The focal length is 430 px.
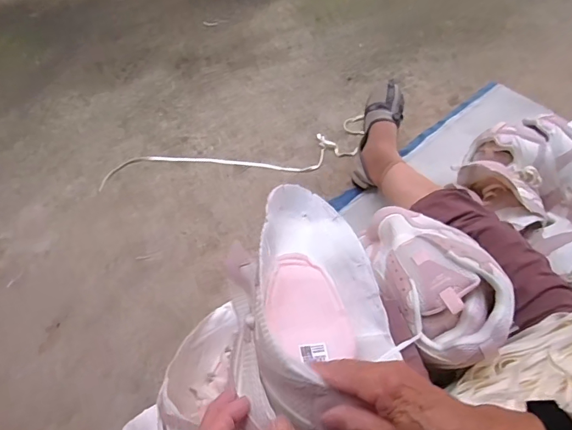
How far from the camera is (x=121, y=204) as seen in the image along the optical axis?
3.371ft

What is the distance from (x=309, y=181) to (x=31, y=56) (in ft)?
3.300

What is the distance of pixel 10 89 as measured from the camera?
1.260m

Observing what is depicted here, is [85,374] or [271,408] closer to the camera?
[271,408]

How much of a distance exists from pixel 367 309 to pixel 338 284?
40mm

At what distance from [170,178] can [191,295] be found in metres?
0.315

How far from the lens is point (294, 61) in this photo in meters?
1.205

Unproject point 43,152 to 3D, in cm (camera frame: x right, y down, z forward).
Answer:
(-63.4, -16.3, 111.5)

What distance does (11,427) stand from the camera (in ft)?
2.636

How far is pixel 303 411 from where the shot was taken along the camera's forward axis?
0.354 meters

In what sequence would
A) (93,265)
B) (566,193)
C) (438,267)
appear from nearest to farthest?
(438,267) → (566,193) → (93,265)

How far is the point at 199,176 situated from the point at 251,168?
12.9 centimetres

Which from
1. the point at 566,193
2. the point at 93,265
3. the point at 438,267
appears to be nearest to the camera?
the point at 438,267

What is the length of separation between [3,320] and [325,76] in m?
0.970

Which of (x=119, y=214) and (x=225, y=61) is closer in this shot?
(x=119, y=214)

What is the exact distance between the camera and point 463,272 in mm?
469

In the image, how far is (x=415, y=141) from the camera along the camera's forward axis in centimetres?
106.3

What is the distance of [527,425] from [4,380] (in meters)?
0.939

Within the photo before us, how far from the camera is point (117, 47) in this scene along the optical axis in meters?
1.286

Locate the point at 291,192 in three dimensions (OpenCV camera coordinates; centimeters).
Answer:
(0.6, -2.5, 47.1)

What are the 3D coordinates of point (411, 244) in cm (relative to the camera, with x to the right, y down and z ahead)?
(15.7, 3.8, 53.5)

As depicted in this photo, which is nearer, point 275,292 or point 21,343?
point 275,292

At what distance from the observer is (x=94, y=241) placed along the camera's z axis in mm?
990
